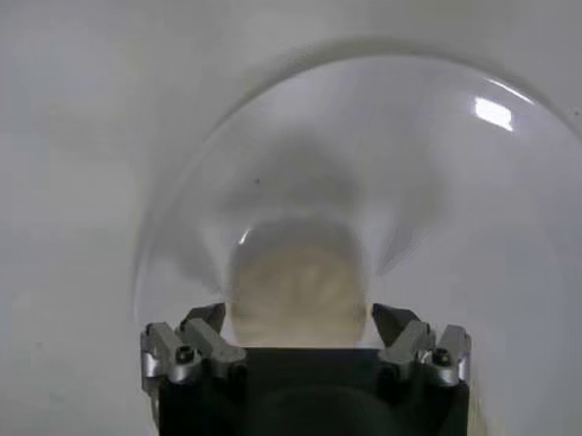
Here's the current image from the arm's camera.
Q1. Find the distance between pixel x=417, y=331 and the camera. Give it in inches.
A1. Approximately 6.8 inches

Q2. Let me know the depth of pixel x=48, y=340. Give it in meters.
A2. Approximately 0.240 meters

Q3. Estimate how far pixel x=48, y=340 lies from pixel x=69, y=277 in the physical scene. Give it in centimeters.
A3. Approximately 4.2 centimeters

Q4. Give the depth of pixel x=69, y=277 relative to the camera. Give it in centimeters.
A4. Approximately 24.1 centimeters

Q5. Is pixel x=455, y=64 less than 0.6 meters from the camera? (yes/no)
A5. Yes

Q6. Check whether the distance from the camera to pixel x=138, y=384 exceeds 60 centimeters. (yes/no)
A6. No

